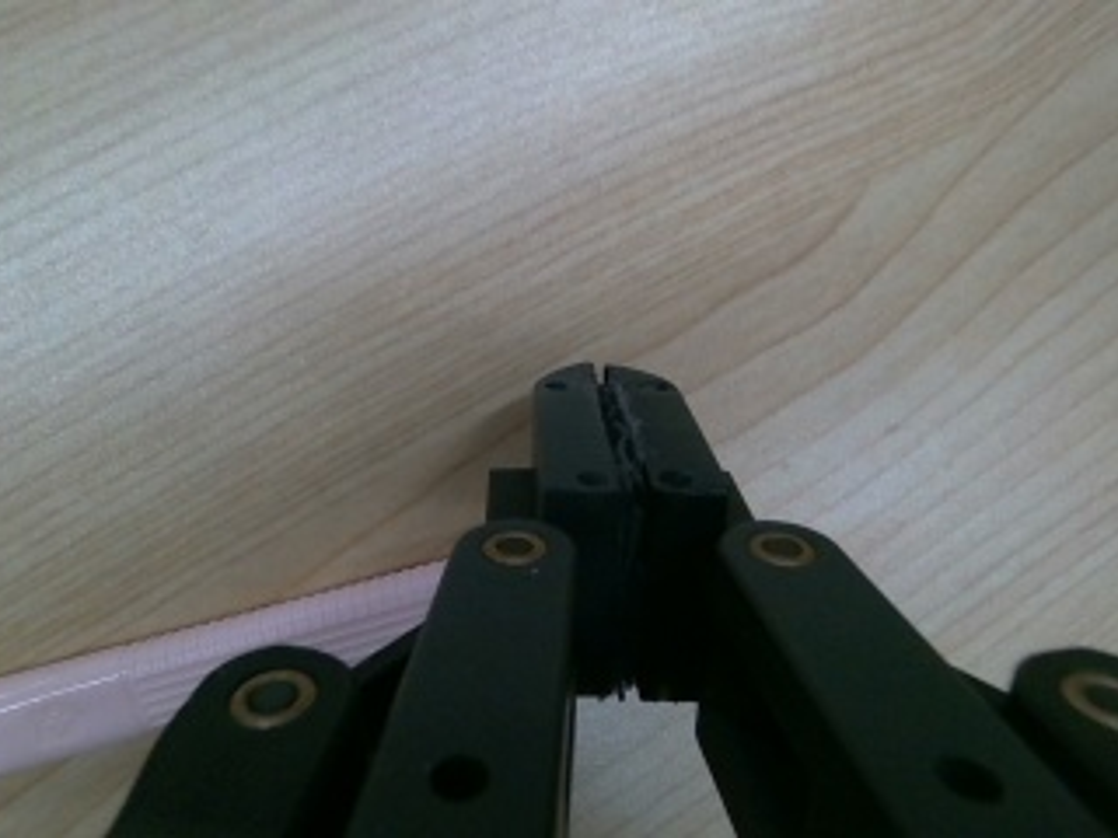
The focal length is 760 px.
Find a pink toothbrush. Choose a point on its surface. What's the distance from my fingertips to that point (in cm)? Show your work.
Where the fingertips would meet: at (592, 433), depth: about 11.2 cm
Pink toothbrush: at (33, 717), depth: about 10.2 cm
Ahead = object depth - fingertip depth = 10.2 - 11.2 = -1.0 cm
Right of the fingertips: about -7.7 cm
Down from the fingertips: about 3.9 cm
Total distance = sqrt(ahead^2 + right^2 + down^2) = sqrt((-1.0)^2 + (-7.7)^2 + 3.9^2) = 8.7 cm
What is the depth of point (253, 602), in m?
0.106
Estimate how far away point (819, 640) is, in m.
0.061
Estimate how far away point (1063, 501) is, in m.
0.128
